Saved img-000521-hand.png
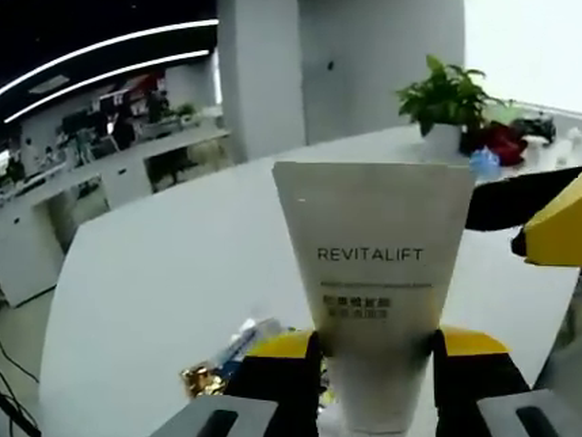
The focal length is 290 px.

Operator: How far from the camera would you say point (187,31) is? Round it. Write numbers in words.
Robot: Four hundred sixty-three centimetres
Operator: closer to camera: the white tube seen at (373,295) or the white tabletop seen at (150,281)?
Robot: The white tube
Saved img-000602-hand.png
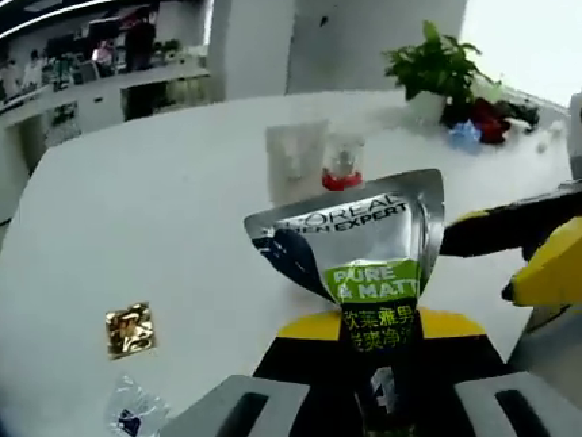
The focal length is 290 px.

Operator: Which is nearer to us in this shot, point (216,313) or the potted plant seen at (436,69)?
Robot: Point (216,313)
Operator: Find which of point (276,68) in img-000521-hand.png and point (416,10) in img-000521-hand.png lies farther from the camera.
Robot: Point (276,68) in img-000521-hand.png
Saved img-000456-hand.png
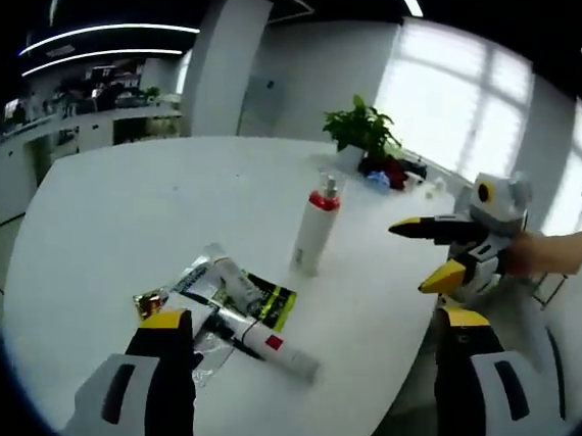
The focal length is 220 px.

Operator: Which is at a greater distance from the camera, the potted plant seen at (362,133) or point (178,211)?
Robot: The potted plant seen at (362,133)
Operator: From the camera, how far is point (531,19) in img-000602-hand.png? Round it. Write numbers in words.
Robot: One hundred fourteen centimetres
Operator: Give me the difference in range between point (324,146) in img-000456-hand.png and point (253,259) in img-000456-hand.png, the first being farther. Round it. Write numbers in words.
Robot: One hundred seventeen centimetres
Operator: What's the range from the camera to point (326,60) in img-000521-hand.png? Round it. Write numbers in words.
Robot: Three hundred three centimetres
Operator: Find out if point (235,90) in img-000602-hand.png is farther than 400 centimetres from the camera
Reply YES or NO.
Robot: NO
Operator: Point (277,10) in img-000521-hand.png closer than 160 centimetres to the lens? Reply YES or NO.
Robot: NO
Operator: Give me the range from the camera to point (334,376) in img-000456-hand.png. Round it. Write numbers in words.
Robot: Nineteen centimetres
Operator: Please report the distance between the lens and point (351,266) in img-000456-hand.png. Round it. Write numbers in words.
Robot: Thirty-nine centimetres
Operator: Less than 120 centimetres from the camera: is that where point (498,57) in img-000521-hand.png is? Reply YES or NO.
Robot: NO
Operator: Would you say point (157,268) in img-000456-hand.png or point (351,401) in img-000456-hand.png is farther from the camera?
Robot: Point (157,268) in img-000456-hand.png
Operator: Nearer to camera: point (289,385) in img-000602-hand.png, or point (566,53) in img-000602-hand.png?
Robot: Point (289,385) in img-000602-hand.png
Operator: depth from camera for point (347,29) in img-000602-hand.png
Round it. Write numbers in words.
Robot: Two hundred forty-nine centimetres
